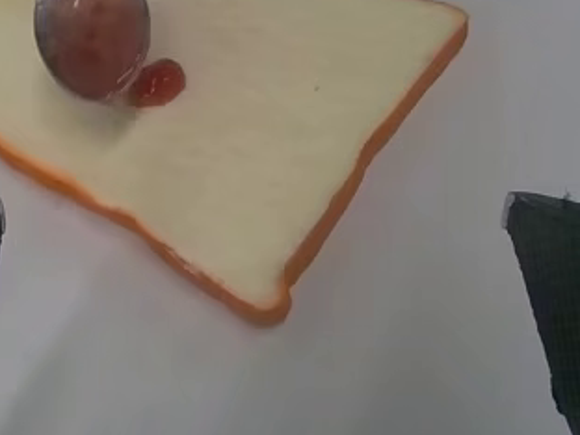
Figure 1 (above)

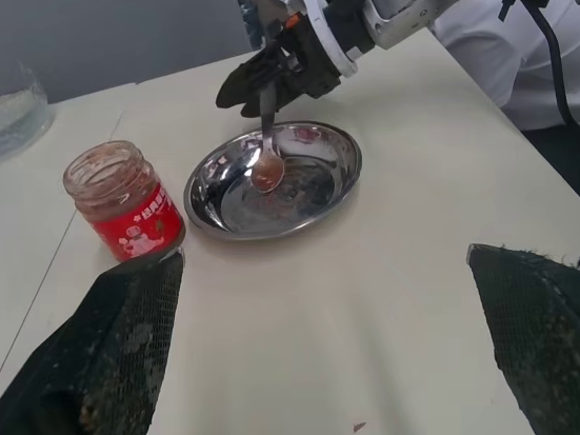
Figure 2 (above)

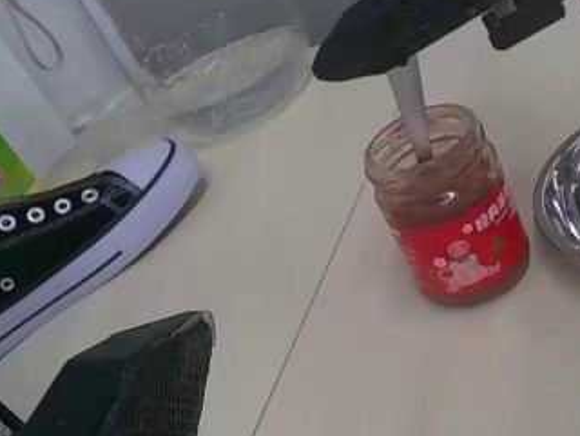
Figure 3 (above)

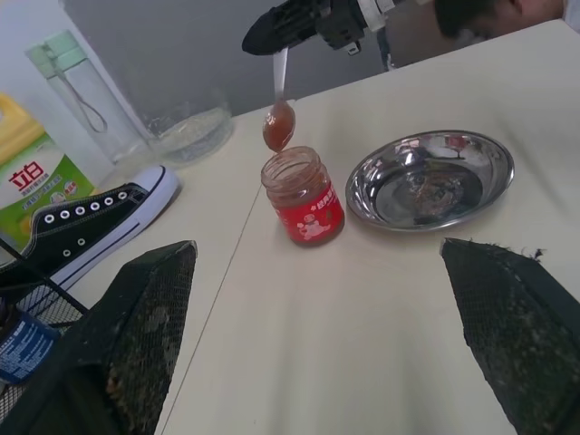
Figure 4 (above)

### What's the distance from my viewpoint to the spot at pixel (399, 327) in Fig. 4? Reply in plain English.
It's 24.1 centimeters away.

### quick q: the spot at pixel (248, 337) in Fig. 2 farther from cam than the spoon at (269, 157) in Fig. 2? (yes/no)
no

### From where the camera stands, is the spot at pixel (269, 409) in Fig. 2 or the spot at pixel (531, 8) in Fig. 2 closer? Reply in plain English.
That would be the spot at pixel (269, 409) in Fig. 2.

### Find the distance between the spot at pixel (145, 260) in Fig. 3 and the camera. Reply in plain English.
Roughly 51.1 centimeters.

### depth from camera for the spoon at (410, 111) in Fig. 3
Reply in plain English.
Roughly 29.5 centimeters.

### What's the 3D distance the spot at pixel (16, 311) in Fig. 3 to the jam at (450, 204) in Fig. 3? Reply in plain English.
About 31.9 centimeters.

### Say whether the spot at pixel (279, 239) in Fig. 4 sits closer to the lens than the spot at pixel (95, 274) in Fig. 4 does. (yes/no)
yes

